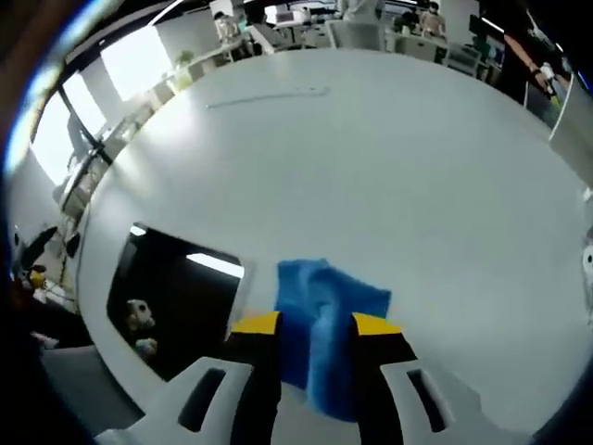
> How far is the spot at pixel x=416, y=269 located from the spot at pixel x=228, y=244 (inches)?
Roughly 6.9 in.
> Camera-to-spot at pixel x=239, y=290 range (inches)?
Its depth is about 6.1 in.
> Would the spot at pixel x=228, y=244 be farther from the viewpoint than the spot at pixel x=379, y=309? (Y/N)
Y
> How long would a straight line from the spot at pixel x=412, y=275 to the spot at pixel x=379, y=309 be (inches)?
Straight line: 1.8 in.
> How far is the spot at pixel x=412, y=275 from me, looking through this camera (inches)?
Roughly 5.7 in.
